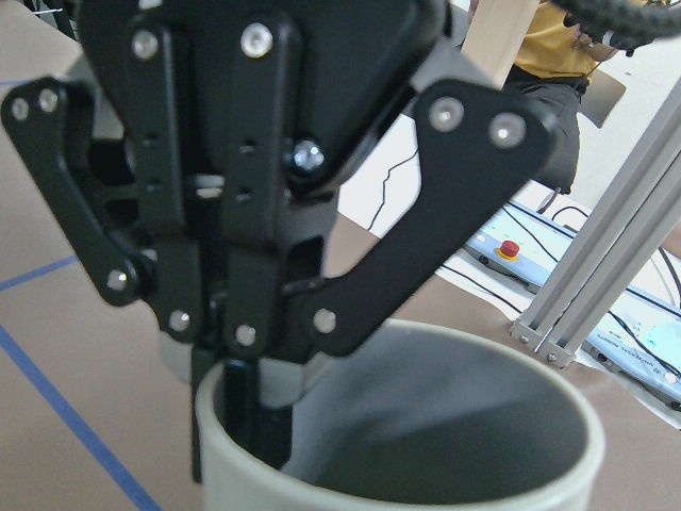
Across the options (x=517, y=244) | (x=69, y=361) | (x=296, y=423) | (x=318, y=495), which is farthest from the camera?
(x=517, y=244)

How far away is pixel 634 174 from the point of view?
1.348ft

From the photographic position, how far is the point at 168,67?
9.9 cm

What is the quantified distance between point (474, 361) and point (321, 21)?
10.2 cm

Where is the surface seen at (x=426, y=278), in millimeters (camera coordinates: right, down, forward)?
(16, 5, 94)

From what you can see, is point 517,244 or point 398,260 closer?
point 398,260

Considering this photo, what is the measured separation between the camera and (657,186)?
1.329ft

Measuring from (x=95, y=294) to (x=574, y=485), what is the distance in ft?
1.490

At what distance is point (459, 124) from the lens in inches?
3.34

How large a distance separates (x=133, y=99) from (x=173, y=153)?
0.014 meters

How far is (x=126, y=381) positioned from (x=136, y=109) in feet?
1.126

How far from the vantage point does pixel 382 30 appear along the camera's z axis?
0.289ft

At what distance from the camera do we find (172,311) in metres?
0.117

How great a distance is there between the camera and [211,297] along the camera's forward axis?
11.6 centimetres

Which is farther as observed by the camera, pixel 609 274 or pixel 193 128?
pixel 609 274

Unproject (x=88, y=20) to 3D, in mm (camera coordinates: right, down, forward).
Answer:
(-55, -51, 107)

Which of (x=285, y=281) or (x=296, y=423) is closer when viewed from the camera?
(x=285, y=281)

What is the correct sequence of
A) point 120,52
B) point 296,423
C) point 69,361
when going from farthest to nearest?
1. point 69,361
2. point 296,423
3. point 120,52

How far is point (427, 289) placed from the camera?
0.580 meters

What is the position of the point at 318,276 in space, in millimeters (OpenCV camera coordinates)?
(-6, 6, 121)

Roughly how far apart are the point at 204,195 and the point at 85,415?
1.074 ft

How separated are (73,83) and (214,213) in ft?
0.152

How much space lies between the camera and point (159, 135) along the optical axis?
0.340 ft
